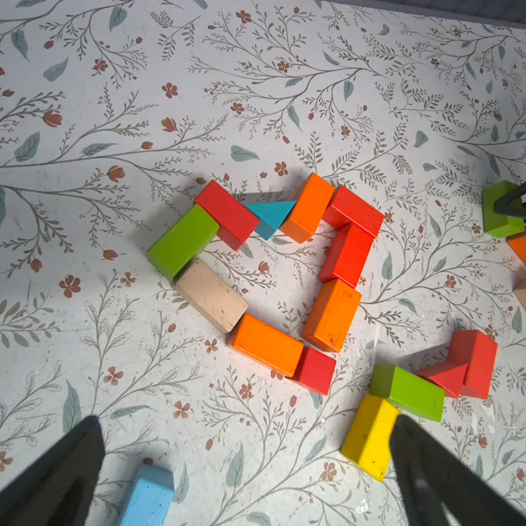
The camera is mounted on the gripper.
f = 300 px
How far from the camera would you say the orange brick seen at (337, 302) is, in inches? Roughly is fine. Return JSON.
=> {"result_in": 11}
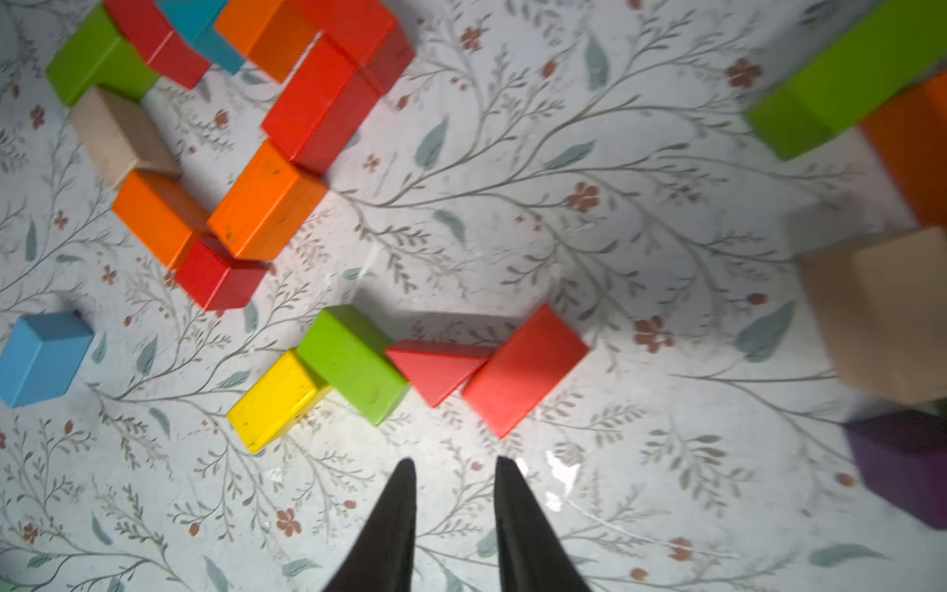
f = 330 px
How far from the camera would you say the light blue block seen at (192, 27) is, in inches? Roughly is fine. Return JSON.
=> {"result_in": 8}
